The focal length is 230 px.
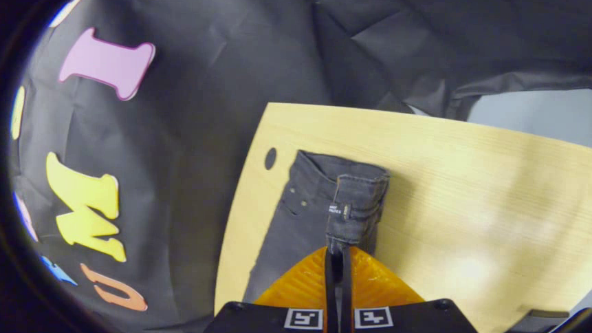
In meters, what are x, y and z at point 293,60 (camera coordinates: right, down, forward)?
(-0.019, -0.367, 0.606)

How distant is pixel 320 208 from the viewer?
1.075ft

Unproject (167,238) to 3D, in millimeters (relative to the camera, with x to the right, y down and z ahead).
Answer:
(-404, 247, 559)

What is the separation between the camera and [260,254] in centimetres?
44.6

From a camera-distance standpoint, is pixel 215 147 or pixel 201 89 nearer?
pixel 201 89

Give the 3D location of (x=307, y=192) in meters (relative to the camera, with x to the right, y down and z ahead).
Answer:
(0.018, 0.049, 0.357)

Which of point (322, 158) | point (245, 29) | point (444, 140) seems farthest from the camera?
point (245, 29)

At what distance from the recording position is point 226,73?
1.790 feet

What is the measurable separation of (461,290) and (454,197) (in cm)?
11.5

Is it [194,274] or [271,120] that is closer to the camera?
[271,120]

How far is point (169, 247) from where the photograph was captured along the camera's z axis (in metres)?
0.569

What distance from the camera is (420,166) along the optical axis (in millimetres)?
219

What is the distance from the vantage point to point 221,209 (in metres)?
0.654

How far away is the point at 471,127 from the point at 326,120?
0.798 feet

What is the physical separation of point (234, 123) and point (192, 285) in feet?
2.248

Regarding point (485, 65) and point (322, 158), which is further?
point (485, 65)

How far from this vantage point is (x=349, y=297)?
8.0 cm

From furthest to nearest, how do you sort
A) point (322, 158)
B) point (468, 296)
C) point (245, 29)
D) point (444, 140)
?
point (245, 29), point (322, 158), point (444, 140), point (468, 296)

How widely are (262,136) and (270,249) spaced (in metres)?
0.331

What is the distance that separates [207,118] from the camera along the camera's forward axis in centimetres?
55.8

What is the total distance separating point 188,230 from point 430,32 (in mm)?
1118

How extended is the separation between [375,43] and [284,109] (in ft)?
1.711

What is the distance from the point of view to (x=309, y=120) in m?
0.423
